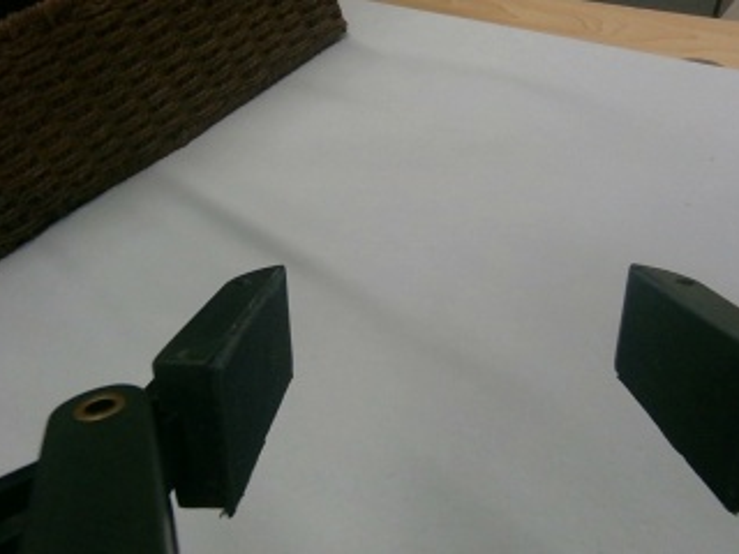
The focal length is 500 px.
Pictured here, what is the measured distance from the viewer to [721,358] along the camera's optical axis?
0.235 ft

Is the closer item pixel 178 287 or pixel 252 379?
pixel 252 379

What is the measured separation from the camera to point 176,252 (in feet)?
1.07

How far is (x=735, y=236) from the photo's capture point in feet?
0.76

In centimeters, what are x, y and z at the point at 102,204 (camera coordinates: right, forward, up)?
(-19.3, 37.9, 5.3)

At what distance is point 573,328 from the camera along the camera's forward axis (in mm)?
223

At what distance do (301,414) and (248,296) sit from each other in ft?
0.51

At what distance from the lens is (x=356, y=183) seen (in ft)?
1.06

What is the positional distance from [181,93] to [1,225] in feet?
0.50

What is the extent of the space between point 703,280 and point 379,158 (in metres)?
0.20

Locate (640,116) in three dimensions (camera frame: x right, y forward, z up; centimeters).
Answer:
(16.9, 29.9, 10.0)

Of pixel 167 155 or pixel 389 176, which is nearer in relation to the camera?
pixel 389 176

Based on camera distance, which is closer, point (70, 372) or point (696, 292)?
point (696, 292)

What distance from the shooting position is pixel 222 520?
0.690ft

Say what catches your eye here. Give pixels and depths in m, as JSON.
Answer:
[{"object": "basket", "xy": [93, 105], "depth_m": 0.357}]

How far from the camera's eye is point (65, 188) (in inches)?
14.51

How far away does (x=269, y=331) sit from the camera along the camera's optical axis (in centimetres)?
9.1

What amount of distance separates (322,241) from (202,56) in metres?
0.20
